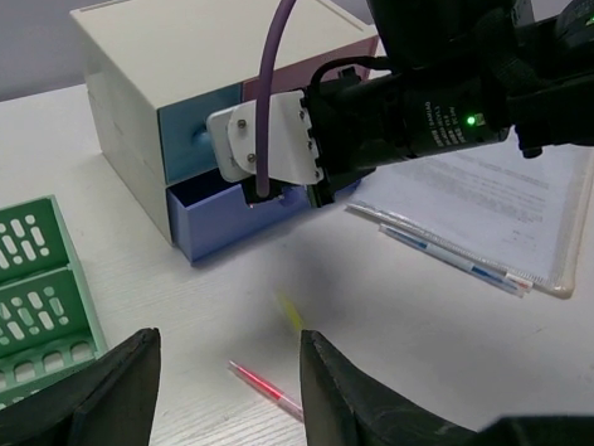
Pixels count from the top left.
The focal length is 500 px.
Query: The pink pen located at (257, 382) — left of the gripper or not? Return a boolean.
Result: false
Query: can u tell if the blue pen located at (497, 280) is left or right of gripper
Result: right
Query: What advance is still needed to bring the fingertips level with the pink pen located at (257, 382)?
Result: 11.7 cm
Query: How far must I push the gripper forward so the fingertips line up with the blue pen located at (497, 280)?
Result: 23.3 cm
